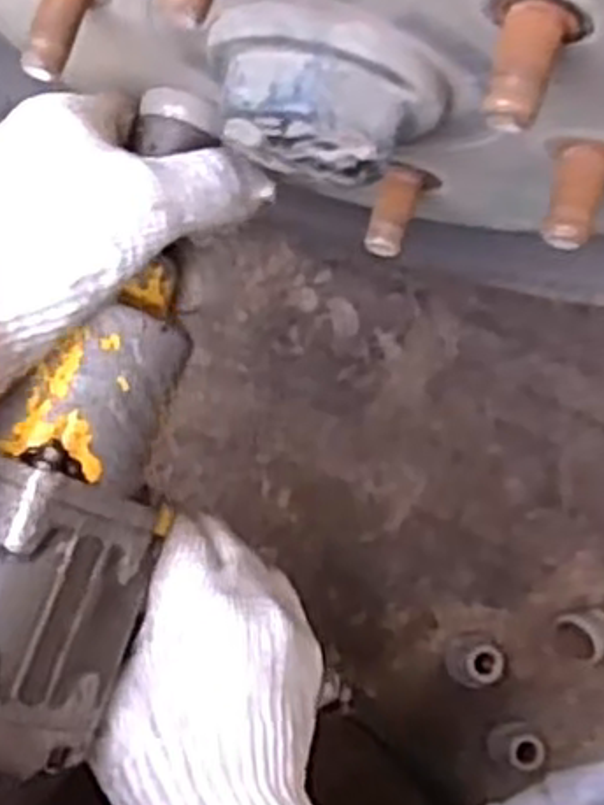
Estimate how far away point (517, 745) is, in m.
0.686
